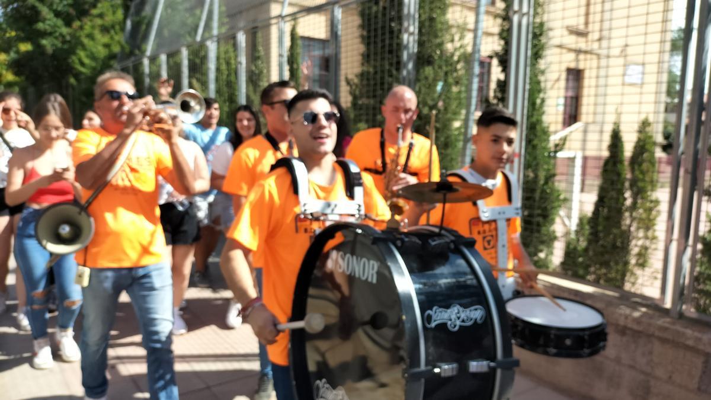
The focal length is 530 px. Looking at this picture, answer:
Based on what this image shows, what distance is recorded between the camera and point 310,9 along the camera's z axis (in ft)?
21.2

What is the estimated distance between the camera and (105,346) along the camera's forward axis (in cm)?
289

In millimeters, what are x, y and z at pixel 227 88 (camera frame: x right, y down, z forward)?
(-2219, -1937, 9227)

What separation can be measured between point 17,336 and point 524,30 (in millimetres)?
4913

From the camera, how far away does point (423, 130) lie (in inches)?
223

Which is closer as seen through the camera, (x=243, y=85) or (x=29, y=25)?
(x=243, y=85)

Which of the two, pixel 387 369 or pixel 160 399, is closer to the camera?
pixel 387 369

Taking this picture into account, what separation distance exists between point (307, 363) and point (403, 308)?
729mm

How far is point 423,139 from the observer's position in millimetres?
4098

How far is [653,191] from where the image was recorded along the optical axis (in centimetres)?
386

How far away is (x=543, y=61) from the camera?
450cm

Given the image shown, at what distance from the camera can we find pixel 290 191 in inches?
89.6

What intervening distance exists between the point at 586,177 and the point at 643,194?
0.47m

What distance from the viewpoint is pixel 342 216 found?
2275 mm

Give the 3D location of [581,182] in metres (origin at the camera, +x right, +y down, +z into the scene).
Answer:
(1.84, -0.14, 4.34)

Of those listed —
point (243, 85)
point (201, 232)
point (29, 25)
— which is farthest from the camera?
point (29, 25)

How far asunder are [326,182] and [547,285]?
2.26 metres

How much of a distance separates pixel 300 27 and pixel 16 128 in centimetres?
382

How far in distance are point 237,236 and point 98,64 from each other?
17.5 metres

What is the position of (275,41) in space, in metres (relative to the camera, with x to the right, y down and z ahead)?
(-1.17, -2.32, 7.79)

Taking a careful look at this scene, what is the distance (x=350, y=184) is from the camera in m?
2.38

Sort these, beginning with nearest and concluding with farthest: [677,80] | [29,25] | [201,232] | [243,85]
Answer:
[677,80] → [201,232] → [243,85] → [29,25]
